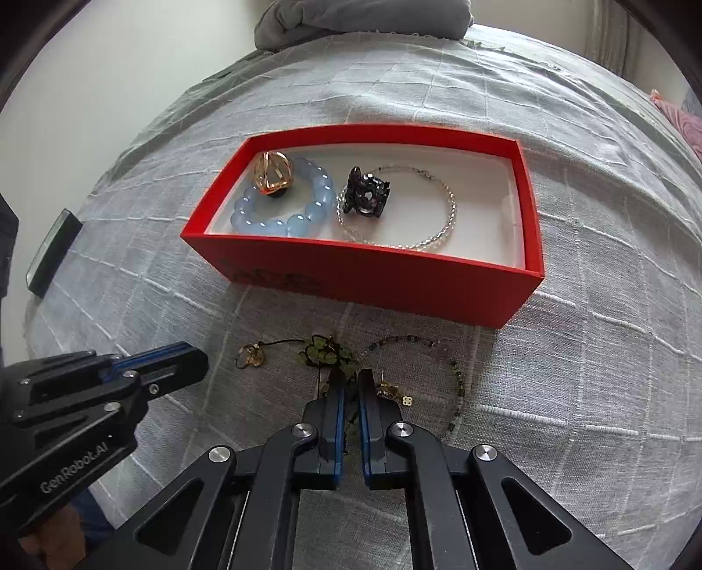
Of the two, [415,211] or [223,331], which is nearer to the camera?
[415,211]

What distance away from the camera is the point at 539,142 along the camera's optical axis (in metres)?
0.160

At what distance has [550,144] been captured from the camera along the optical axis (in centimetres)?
15.7

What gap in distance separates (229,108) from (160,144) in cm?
16.1

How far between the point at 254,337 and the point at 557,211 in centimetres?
23.2

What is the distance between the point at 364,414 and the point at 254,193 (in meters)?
0.141

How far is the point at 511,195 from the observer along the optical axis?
111mm

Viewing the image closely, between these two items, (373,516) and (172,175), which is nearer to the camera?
(373,516)

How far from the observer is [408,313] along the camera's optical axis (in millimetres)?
144

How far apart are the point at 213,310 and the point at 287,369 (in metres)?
0.073

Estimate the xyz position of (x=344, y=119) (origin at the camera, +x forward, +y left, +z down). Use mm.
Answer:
(234, 8, -199)

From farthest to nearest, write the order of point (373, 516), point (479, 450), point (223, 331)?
point (223, 331) → point (373, 516) → point (479, 450)

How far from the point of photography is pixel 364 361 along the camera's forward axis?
0.138 meters

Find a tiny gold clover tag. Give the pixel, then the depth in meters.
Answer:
[406, 399], 0.126 meters

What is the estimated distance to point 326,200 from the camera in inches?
5.24

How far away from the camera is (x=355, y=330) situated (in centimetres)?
14.6

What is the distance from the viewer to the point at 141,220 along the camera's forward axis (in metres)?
0.248

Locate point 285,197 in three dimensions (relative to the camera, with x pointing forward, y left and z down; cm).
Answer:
(14.4, 3.9, -6.5)
